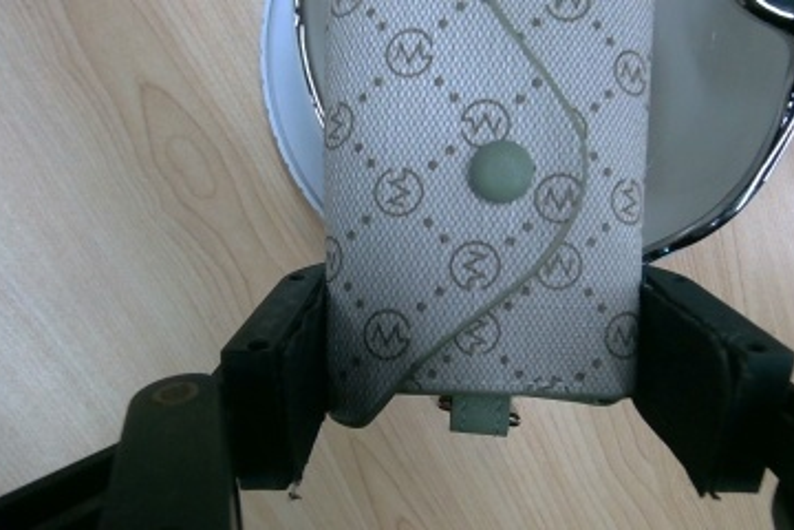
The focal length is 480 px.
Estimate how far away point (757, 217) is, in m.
0.250
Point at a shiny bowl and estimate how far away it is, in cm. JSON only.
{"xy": [779, 144], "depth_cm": 11.5}
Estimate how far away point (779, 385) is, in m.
0.065
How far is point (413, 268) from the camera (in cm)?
8.1
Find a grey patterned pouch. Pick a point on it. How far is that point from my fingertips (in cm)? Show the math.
Where the fingertips would meet: pixel (476, 292), depth ≈ 11.2 cm
Grey patterned pouch: pixel (484, 199), depth ≈ 8.0 cm
Forward = object depth − fingertip depth = 8.0 − 11.2 = -3.2 cm
Right of the fingertips ≈ -0.1 cm
Down from the fingertips ≈ -1.7 cm
Straight-line distance = √(forward² + right² + down²) = √((-3.2)² + (-0.1)² + (-1.7)²) = 3.6 cm
